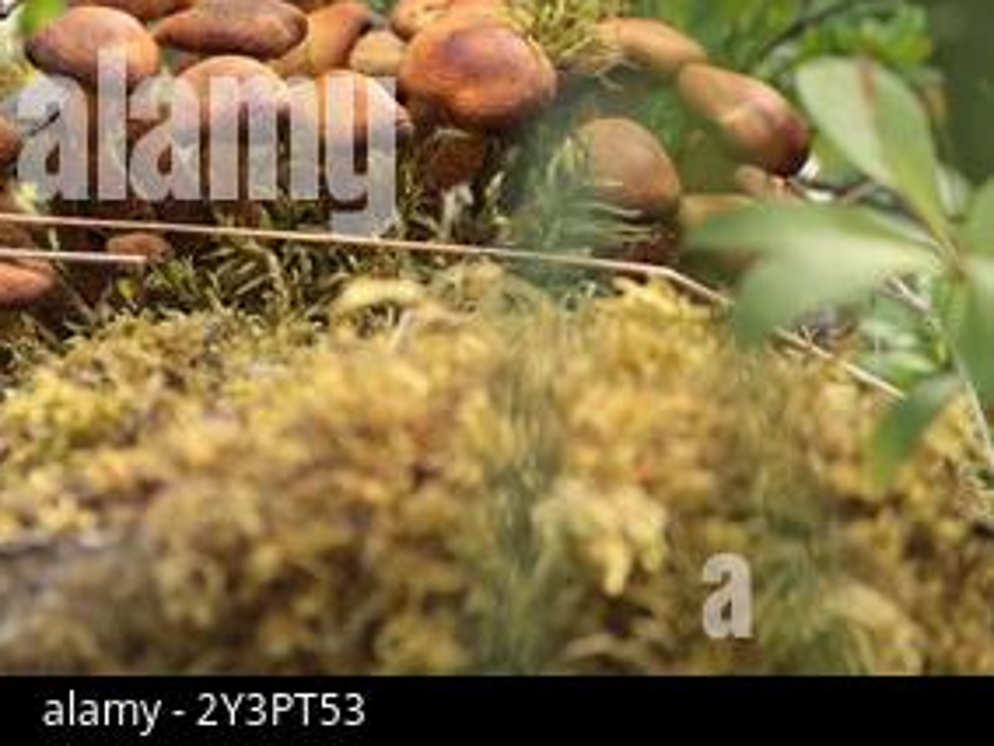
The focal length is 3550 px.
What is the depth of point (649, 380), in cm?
51.9
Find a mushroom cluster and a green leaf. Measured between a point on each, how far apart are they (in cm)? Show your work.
Mushroom cluster: pixel (225, 78), depth: about 59.2 cm
Green leaf: pixel (810, 260), depth: about 48.3 cm
Gap in the image plane: about 8.4 cm
Depth gap = 59.2 - 48.3 = 10.9 cm
Distance = sqrt(gap in the image plane^2 + depth gap^2) = sqrt(8.4^2 + 10.9^2) = 13.8 cm
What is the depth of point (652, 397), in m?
0.513
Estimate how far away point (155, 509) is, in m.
0.500
